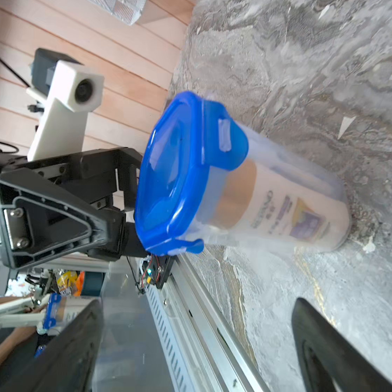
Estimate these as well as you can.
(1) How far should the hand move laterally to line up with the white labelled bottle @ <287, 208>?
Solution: Roughly 0.052 m to the right.
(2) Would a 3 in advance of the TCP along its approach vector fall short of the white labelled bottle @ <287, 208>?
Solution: No.
